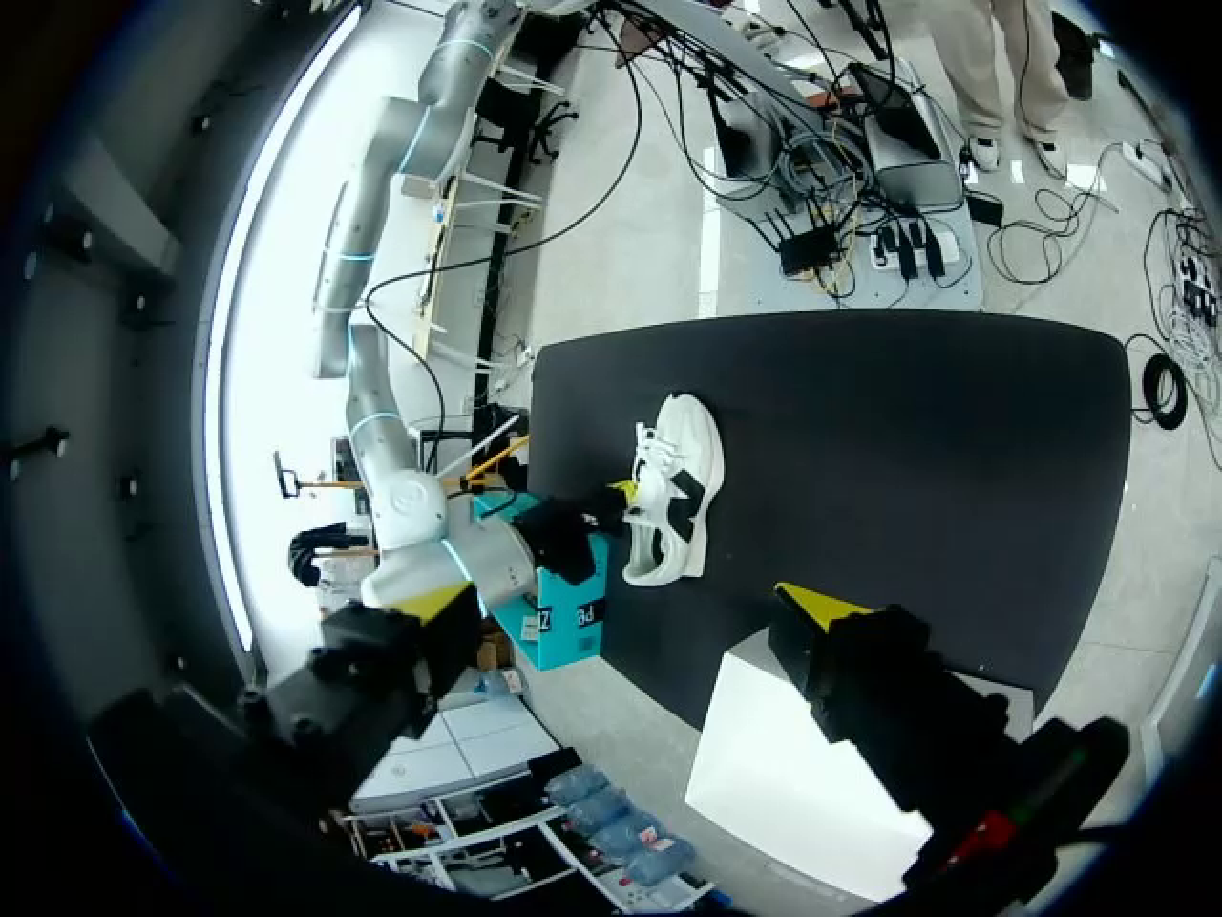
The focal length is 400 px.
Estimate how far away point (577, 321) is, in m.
2.333
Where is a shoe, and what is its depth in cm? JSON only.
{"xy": [680, 463], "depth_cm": 55.8}
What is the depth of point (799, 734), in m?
0.307
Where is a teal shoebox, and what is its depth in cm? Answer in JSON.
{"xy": [554, 625], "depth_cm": 73.7}
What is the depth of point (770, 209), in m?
1.027
